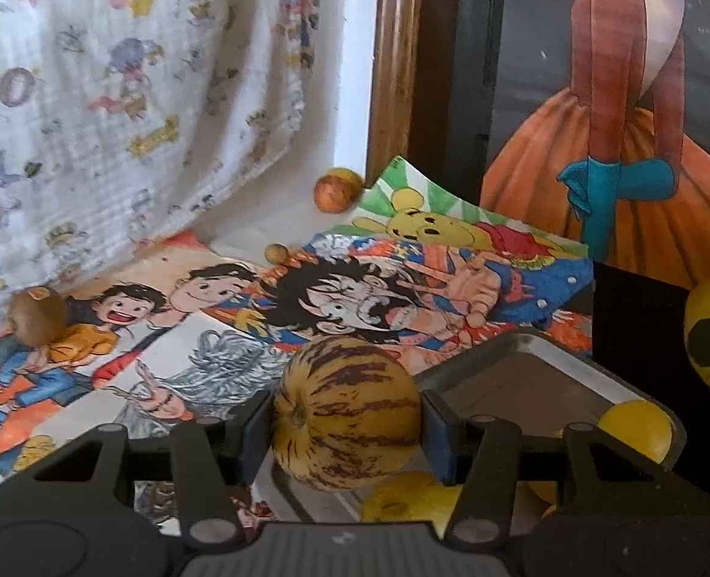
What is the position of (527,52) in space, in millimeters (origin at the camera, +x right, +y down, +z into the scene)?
(352, -480, 776)

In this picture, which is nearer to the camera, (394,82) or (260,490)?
(260,490)

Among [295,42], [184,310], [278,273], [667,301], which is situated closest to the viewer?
[184,310]

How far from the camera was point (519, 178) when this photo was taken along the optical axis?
2.932 feet

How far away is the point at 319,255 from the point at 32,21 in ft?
1.435

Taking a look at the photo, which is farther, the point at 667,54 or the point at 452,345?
the point at 667,54

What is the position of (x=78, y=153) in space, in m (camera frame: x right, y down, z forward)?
(-0.259, -0.128, 0.351)

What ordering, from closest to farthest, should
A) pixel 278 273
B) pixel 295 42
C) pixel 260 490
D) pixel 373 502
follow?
pixel 373 502 < pixel 260 490 < pixel 278 273 < pixel 295 42

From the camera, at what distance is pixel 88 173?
0.369m

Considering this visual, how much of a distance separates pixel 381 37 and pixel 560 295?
0.523m

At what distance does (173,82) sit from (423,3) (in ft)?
1.566

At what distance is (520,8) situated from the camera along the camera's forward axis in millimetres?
741

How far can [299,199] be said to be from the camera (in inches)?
29.61

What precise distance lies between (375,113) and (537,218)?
0.422 metres

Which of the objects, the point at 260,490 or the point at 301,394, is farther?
the point at 260,490

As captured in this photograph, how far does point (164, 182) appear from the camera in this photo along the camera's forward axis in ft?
1.507

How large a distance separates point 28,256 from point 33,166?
8.5 centimetres

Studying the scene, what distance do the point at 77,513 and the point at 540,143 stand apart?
3.145ft

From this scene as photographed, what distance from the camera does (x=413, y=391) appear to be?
132 mm

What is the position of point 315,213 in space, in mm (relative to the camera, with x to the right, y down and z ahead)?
(-64, -122, 728)

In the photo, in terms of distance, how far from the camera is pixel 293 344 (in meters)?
0.403

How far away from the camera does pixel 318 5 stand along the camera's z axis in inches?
25.09

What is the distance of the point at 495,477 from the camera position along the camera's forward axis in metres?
0.075
